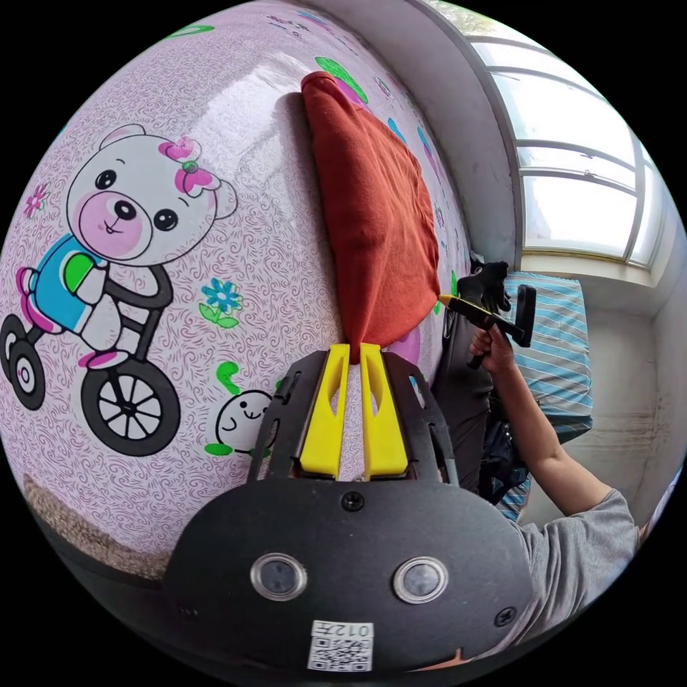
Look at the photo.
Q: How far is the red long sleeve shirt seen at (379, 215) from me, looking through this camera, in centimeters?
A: 15.2 centimeters
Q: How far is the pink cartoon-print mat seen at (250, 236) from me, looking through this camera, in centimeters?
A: 10.8 centimeters
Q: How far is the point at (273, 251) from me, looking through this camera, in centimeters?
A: 12.1 centimeters
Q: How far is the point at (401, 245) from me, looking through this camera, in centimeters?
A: 22.4 centimeters
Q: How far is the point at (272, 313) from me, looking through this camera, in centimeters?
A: 12.7 centimeters
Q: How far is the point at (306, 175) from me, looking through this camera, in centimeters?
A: 13.3 centimeters
